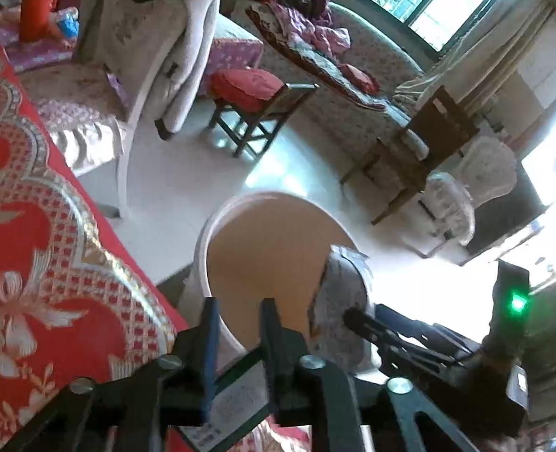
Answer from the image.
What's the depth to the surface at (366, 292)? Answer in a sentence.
It's roughly 23.6 centimeters from the lens.
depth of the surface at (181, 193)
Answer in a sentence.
I'd estimate 118.5 centimeters.
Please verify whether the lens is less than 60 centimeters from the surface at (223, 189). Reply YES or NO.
NO.
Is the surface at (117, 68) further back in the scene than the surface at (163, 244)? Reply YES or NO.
NO.
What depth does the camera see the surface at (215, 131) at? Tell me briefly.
About 152.3 centimeters.
